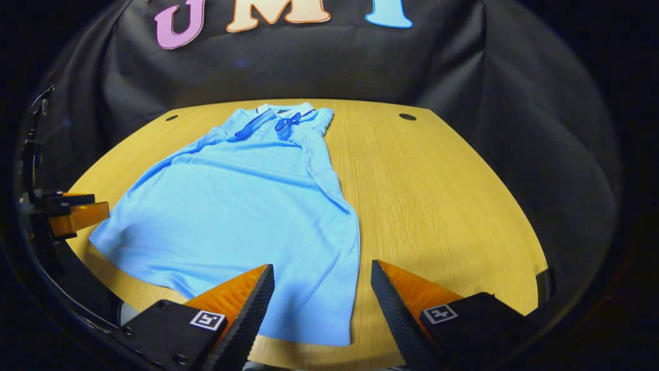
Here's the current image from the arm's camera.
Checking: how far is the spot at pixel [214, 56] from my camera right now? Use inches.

19.2 in.

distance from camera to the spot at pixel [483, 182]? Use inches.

12.6 in.

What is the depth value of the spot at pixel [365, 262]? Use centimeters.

20.5 cm.

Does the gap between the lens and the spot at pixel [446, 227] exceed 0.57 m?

Nope.

